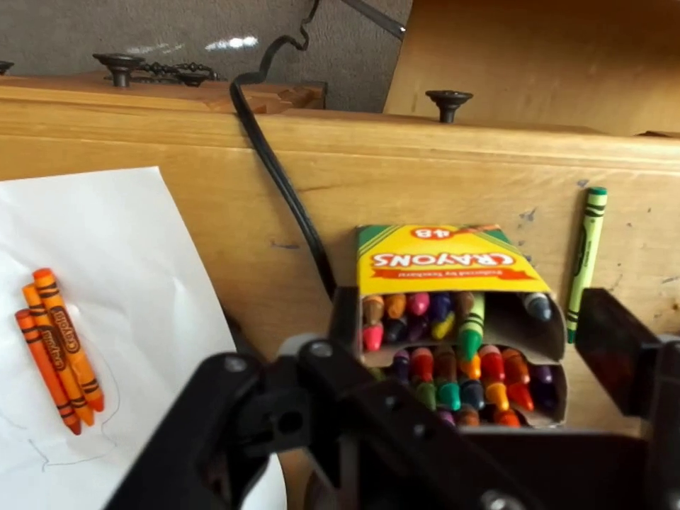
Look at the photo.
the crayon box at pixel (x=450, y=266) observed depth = 20.9 centimetres.
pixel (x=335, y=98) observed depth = 97.7 centimetres.
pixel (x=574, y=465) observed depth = 8.5 centimetres.
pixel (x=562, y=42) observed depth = 55.5 centimetres.
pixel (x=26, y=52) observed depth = 97.8 centimetres.
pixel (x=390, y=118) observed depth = 30.2 centimetres.
